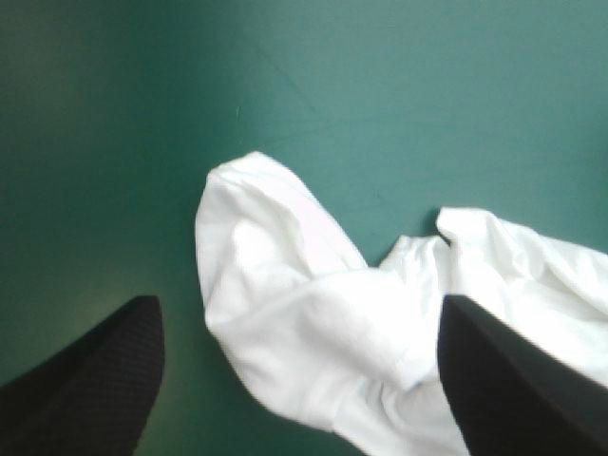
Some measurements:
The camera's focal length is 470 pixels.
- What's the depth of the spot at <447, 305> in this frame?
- 11.2 cm
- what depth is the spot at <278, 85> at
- 28.0 cm
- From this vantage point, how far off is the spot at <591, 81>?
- 27.7 cm
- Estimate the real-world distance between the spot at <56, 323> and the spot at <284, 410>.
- 14.4 cm
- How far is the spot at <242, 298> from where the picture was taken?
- 24.7 cm
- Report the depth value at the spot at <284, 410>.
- 24.9 cm
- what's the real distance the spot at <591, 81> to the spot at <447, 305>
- 23.4 cm
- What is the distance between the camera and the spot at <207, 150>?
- 28.0 cm
